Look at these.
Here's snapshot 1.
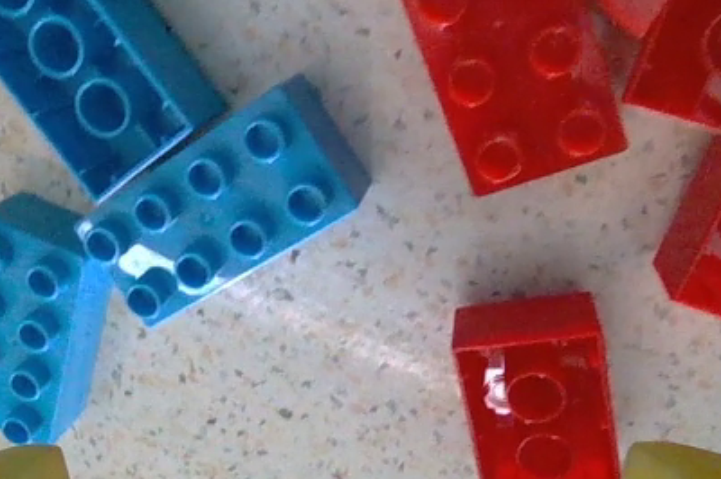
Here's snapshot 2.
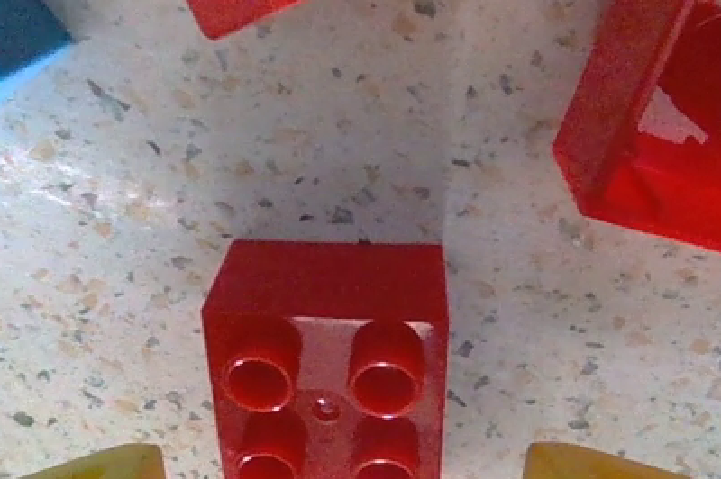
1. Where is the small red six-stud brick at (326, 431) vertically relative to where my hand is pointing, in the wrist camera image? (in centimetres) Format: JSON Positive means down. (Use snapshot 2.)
{"down_cm": -0.3}
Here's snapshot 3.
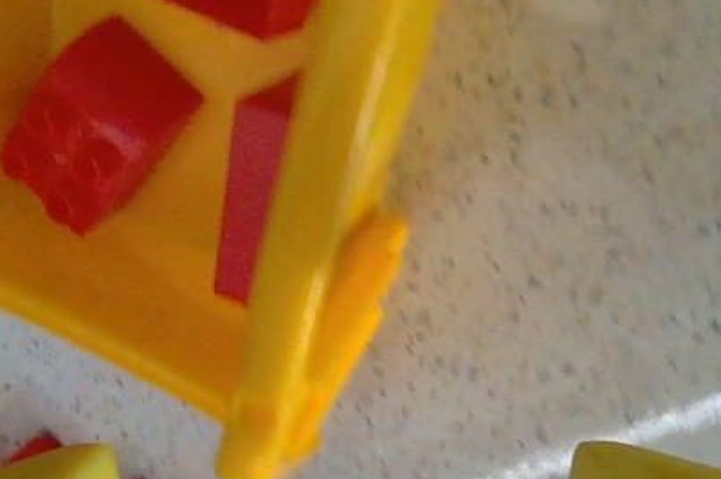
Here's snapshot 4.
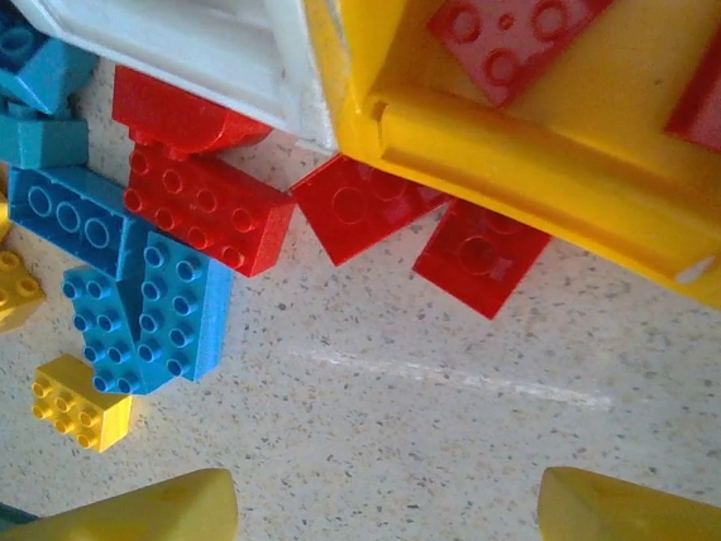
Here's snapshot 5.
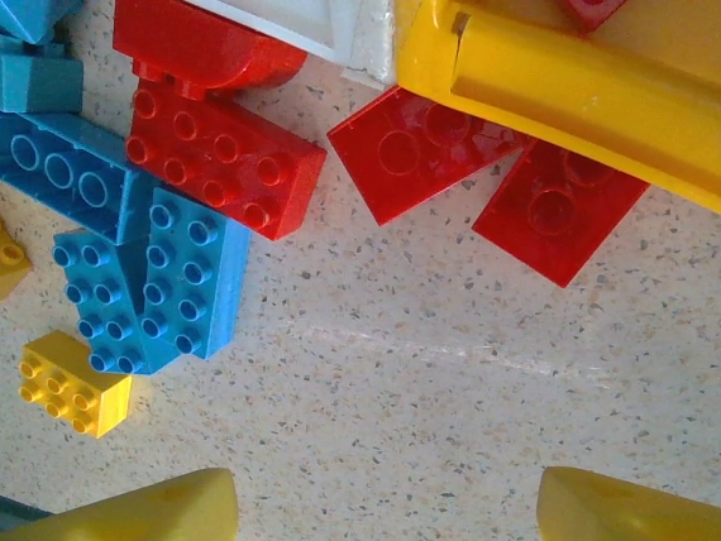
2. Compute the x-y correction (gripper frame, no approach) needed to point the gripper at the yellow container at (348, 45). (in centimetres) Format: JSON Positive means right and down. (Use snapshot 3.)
{"right_cm": 0.0, "down_cm": -5.3}
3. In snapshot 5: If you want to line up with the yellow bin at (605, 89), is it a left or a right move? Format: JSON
{"estimate": "right"}
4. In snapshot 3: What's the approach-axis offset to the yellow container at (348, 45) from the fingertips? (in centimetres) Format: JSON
{"estimate_cm": 1.5}
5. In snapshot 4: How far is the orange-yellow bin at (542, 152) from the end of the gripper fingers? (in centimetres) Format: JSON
{"estimate_cm": 9.1}
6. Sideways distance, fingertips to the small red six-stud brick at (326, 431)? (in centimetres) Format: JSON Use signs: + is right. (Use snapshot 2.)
{"right_cm": -0.2}
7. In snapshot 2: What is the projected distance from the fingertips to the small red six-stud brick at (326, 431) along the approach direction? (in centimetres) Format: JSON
{"estimate_cm": 0.5}
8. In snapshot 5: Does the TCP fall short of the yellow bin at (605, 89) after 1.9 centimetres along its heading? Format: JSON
{"estimate": true}
